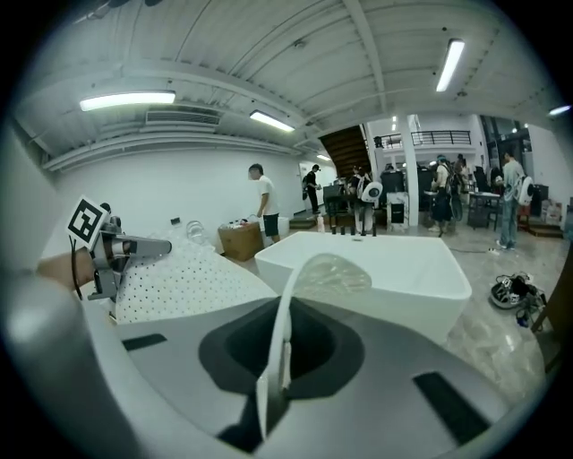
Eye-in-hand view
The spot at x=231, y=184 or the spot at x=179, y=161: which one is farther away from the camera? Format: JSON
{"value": "spot at x=231, y=184"}

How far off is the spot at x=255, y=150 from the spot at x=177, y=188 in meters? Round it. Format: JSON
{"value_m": 2.3}

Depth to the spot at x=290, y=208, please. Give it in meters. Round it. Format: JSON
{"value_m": 5.0}

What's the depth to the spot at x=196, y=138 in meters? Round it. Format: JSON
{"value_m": 2.0}

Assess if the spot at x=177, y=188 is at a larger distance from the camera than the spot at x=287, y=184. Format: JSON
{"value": false}

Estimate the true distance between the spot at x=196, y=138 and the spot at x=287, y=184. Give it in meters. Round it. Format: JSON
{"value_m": 3.3}

